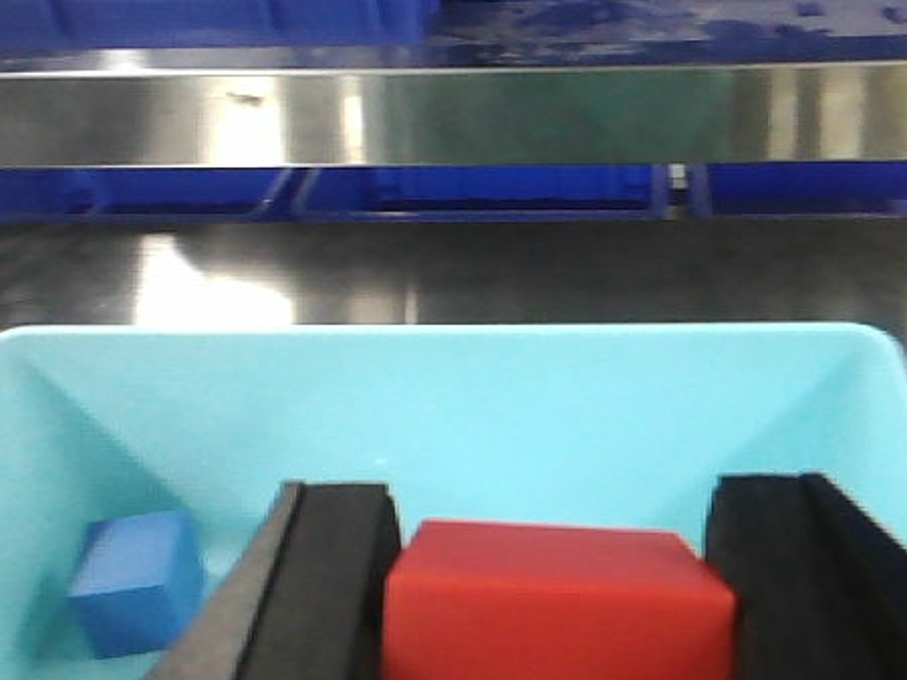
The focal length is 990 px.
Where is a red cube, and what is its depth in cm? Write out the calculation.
Pixel: (559, 658)
Opposite edges: (383, 655), (730, 655)
Span in pixels = 730 - 383 = 347 px
Actual span ≈ 3.3 cm
Distance from the camera = focal length · actual span / span in pixels = 990 · 3.3 / 347 = 9.4 cm
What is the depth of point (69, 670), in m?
0.36
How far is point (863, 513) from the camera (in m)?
0.11
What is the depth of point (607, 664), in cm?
9.6
